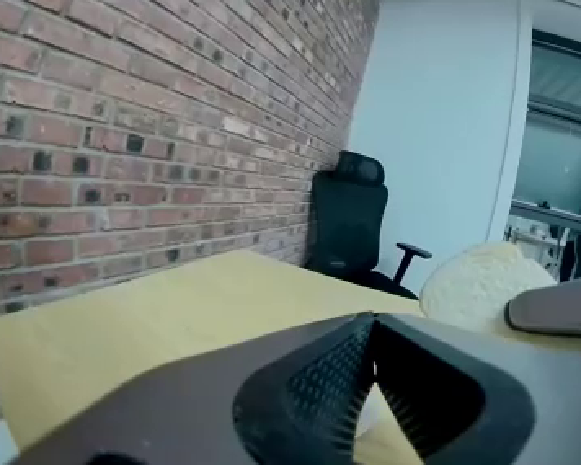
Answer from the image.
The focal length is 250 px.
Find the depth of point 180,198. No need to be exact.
74 cm.
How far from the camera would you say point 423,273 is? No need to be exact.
148 cm.
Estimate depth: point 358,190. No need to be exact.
142 cm.
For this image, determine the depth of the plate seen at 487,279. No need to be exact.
14 cm.
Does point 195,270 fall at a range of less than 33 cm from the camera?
Nope.
